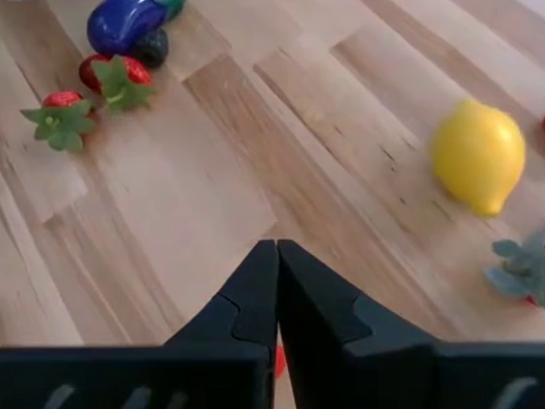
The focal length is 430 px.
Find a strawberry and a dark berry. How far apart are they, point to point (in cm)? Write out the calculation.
Strawberry: at (64, 116), depth ≈ 25.9 cm
Dark berry: at (148, 51), depth ≈ 28.4 cm
Offset in the image plane ≈ 6.6 cm
Depth offset = 28.4 − 25.9 = 2.5 cm
Distance = √(offset in the image plane² + depth offset²) = √(6.6² + 2.5²) = 7.1 cm
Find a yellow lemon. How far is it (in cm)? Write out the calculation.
Position in the image: (477, 150)
Edge pixels: (453, 195), (502, 113)
Span in the image = √((502 − 453)² + (195 − 113)²) = 96 px
Real span ≈ 4.6 cm
Depth = focal length × real span ÷ span in the image = 430 × 4.6 ÷ 96 = 20.6 cm
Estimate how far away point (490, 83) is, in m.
0.259
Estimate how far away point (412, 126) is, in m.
0.255
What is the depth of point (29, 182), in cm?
27.6
